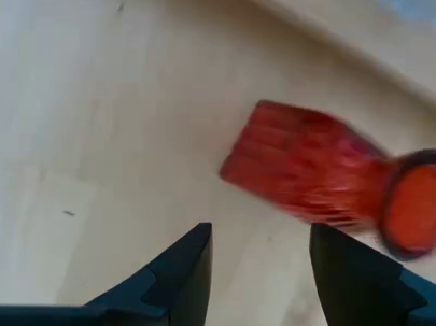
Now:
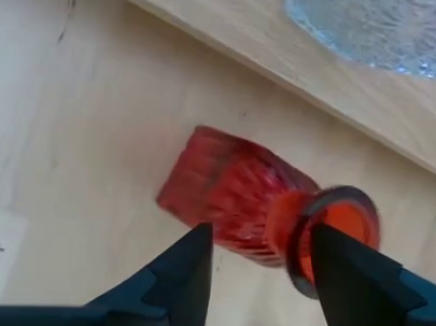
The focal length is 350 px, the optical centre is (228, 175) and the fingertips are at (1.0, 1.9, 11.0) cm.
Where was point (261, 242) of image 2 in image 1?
[338, 208]
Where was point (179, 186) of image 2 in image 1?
[245, 158]
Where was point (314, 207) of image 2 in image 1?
[398, 172]
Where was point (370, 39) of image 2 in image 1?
out of view
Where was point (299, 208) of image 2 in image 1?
[380, 174]
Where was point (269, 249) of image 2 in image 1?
[347, 215]
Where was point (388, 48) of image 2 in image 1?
out of view
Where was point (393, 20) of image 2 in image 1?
out of view
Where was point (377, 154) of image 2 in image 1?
[430, 122]
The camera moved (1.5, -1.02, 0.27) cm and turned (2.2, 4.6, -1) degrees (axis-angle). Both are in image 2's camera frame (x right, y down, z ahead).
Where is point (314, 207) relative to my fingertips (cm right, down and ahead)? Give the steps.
Match in image 1: (398, 172)
Lens distortion: small
Corrected for the turn = (398, 172) rotated by (-2.2, -4.6, 1) degrees = (364, 188)
Disparity in x = 364 − 314 = 50 px
Pixels from centre = 364 − 228 = 136 px
Depth = (focal length × move right − pixels from centre × move ahead) / disparity = (350 × 1.5 − 136 × 0.27) / 50 = (525 − 36.72) / 50 = 488.28 / 50 = 9.8 cm
Right of the camera = (x − centre x) × depth / focal length = (314 − 228) × 9.8 / 350 = 2.4 cm
Down from the camera = (y − centre y) × depth / focal length = (207 − 175) × 9.8 / 350 = 0.9 cm
Offset = (right, down, depth) − fingertips = (2.4, 0.9, 9.8) − (1.0, 1.9, 11.0) = (1.4, -1.0, -1.2) cm
Between the fingers? maybe
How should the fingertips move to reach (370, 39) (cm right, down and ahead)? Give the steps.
Match in image 1: out of view, so can't triangulate
Estimated depth ≈ 12.6 cm
Right of the camera = (x − centre x) × depth / focal length = (370 − 228) × 12.6 / 350 = 5.1 cm
Down from the camera = (y − centre y) × depth / focal length = (39 − 175) × 12.6 / 350 = -4.9 cm
Offset = (right, down, depth) − fingertips = (5.1, -4.9, 12.6) − (1.0, 1.9, 11.0) = (4.1, -6.8, 1.6) cm
Between the fingers? no
